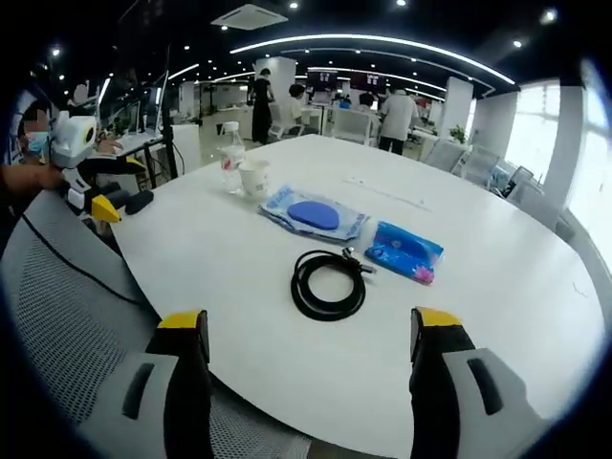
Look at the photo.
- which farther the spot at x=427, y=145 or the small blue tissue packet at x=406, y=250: the spot at x=427, y=145
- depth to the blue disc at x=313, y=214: 412 mm
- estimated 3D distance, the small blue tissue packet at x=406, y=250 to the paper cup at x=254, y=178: 339 mm
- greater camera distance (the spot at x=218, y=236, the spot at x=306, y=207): the spot at x=306, y=207
